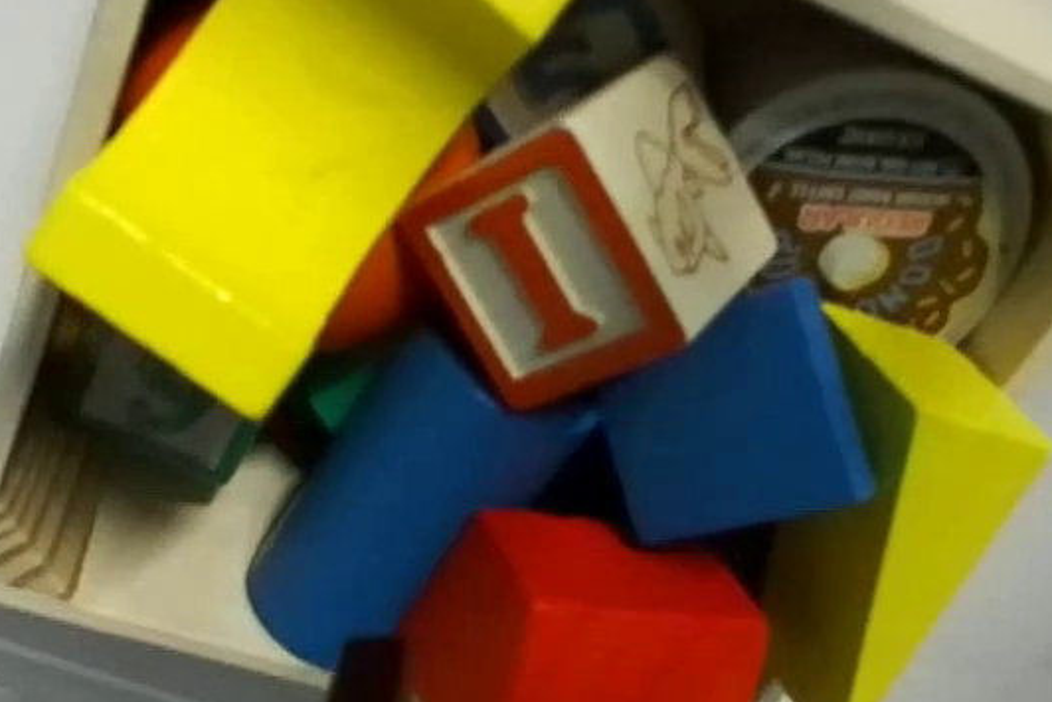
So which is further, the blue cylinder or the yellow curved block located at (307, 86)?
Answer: blue cylinder
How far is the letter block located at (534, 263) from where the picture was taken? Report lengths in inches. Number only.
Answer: 7
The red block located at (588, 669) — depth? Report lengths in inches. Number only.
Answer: 7
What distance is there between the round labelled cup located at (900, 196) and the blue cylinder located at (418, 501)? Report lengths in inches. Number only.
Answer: 3
